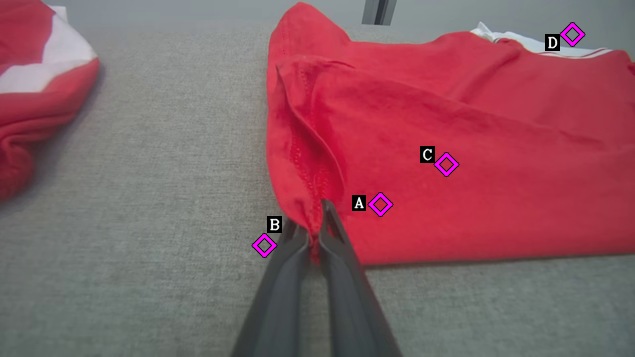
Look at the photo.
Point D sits 56 centimeters from the camera.
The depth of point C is 13 centimeters.
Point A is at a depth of 12 centimeters.
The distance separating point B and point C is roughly 10 centimeters.
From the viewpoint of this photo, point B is 11 centimeters away.
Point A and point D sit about 84 centimeters from each other.
